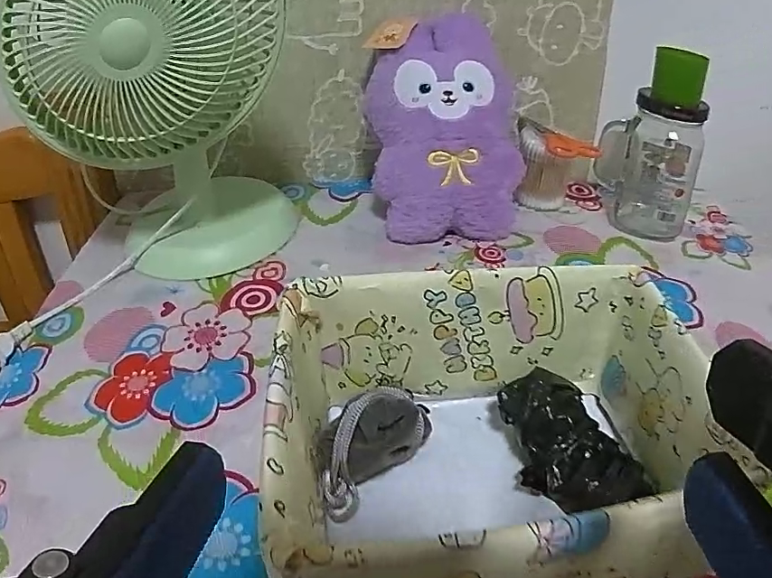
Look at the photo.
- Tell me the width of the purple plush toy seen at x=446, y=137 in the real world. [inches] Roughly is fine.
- 5 inches.
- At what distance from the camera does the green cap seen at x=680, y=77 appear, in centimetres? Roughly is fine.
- 45 centimetres.
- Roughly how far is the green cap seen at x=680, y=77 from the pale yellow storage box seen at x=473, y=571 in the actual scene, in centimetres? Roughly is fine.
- 45 centimetres.
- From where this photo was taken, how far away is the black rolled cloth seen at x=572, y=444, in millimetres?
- 273 millimetres.
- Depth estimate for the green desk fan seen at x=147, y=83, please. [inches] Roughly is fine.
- 12 inches.
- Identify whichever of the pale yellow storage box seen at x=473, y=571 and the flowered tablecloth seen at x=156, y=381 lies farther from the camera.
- The flowered tablecloth.
